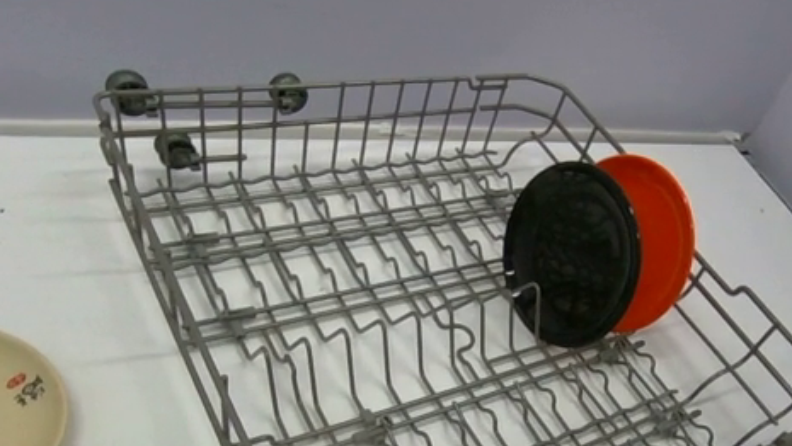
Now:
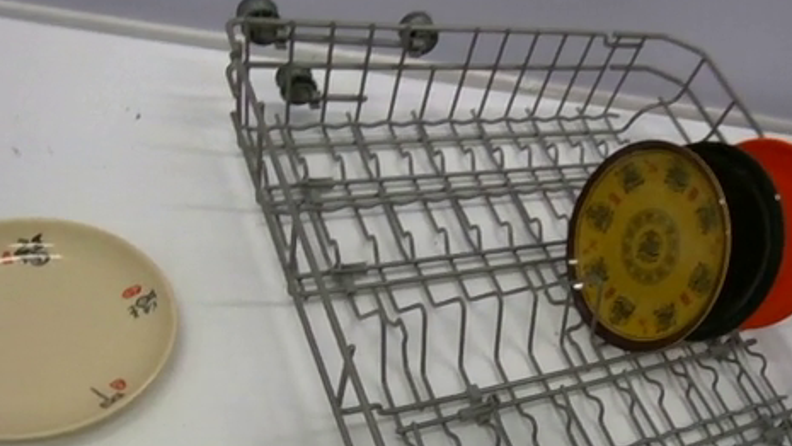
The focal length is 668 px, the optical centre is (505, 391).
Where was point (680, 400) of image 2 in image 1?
[573, 404]
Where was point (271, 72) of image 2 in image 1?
[148, 140]
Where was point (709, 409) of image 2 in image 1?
[602, 409]
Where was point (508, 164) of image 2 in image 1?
[392, 205]
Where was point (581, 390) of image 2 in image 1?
[474, 404]
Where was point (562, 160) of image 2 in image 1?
[445, 197]
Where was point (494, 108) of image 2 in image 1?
[374, 155]
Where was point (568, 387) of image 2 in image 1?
[460, 403]
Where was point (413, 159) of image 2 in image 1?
[297, 208]
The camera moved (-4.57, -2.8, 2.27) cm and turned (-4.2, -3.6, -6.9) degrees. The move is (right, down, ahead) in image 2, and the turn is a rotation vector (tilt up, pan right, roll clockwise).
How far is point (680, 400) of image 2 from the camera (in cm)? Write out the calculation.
In image 1: (573, 404)
Lens distortion: small
Without the rotation = (573, 404) rotated by (4.2, 3.6, 6.9) degrees = (617, 366)
Shift in x = 617 - 680 = -63 px
Pixels from centre = 617 - 505 = 112 px
Depth = (focal length * move right - pixels from centre * move ahead) / shift = (668 * (-4.57) - 112 * 2.27) / (-63) = (-3052.76 - 254.24) / (-63) = -3307 / (-63) = 52.5 cm
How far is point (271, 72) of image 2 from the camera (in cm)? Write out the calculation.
In image 1: (148, 140)
Lens distortion: small
Without the rotation = (148, 140) rotated by (4.2, 3.6, 6.9) degrees = (225, 52)
Shift in x = 225 - 271 = -46 px
Pixels from centre = 225 - 505 = -280 px
Depth = (focal length * move right - pixels from centre * move ahead) / shift = (668 * (-4.57) - (-280) * 2.27) / (-46) = (-3052.76 - (-635.6)) / (-46) = -2417.16 / (-46) = 52.5 cm
